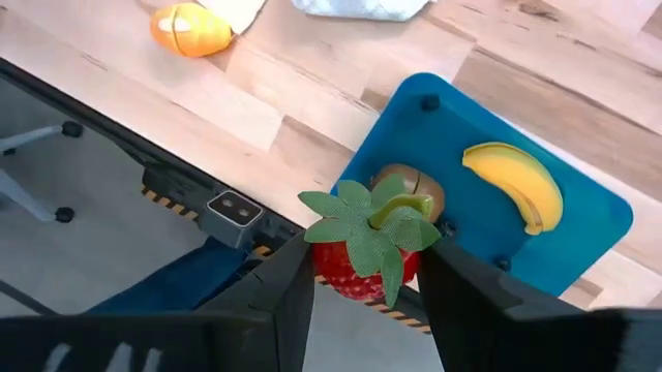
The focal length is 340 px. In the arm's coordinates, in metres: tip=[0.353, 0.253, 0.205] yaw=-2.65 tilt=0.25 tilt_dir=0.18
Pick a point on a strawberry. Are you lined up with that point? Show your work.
Strawberry: at (364, 259)
Spot straight below the gripper: (370, 242)
Error right in the picture ≈ 0.002 m
Error up in the picture ≈ 0.004 m
Picture right, in the arm's axes = (cos(yaw), sin(yaw)) = (cos(-2.65), sin(-2.65)) = (-0.882, -0.472)
Picture up, in the arm's axes = (-sin(yaw), cos(yaw)) = (0.472, -0.882)
Move = error right × picture right + error up × picture up = 0.002 × (-0.882, -0.472) + 0.004 × (0.472, -0.882) = (0.000, -0.004) m
New position = tip + move = (0.353, 0.253) + (0.000, -0.004) = (0.353, 0.249) m
Distance to move = √(0.000² + (-0.004)²) = 0.004 m
Lined up (within 0.02 m)? 0.004 < 0.02, so yes
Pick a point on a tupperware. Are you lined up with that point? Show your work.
Tupperware: at (486, 221)
Spot straight below the gripper: (370, 242)
Error right in the picture ≈ 0.077 m
Error up in the picture ≈ -0.070 m (measured parallel to the ground, though from here the point appears above the landing spot)
Picture right, in the arm's axes = (cos(yaw), sin(yaw)) = (cos(-2.65), sin(-2.65)) = (-0.882, -0.472)
Picture up, in the arm's axes = (-sin(yaw), cos(yaw)) = (0.472, -0.882)
Move = error right × picture right + error up × picture up = 0.077 × (-0.882, -0.472) + (-0.070) × (0.472, -0.882) = (-0.101, 0.025) m
New position = tip + move = (0.353, 0.253) + (-0.101, 0.025) = (0.252, 0.278) m
Distance to move = √((-0.101)² + 0.025²) = 0.104 m
Lined up (within 0.02 m)? 0.104 ≥ 0.02, so no
